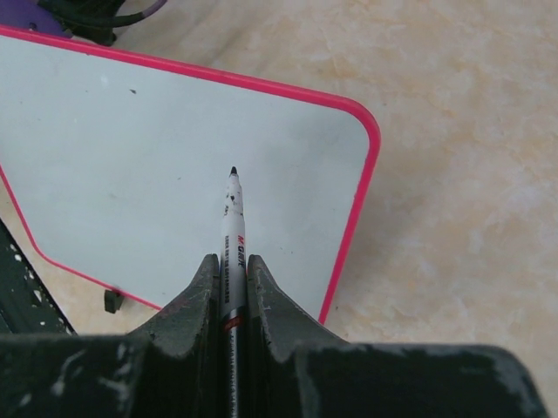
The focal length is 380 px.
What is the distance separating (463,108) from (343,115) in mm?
289

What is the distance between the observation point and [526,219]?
0.404 m

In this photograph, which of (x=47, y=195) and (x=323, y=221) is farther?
(x=47, y=195)

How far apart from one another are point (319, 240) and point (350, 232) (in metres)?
0.024

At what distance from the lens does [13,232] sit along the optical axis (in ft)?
1.572

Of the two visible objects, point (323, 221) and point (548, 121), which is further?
point (548, 121)

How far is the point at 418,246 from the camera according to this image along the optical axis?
0.412 m

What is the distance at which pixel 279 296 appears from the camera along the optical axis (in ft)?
0.321

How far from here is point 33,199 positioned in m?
0.371

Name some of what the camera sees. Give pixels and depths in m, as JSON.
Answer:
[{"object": "marker", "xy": [234, 223], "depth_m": 0.152}]

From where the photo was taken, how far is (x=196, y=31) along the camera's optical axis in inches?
19.51

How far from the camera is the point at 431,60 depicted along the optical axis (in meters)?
0.447

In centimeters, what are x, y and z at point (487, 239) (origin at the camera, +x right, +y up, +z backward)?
(21.4, -3.2, -40.5)

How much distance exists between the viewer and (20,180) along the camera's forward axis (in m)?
0.357

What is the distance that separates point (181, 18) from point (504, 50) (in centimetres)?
39.7

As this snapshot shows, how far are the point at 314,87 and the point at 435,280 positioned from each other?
258 mm

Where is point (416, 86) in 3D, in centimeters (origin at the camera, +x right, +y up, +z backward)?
(15.6, 14.0, -44.4)

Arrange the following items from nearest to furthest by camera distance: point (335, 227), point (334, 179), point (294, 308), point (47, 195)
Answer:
point (294, 308)
point (334, 179)
point (335, 227)
point (47, 195)
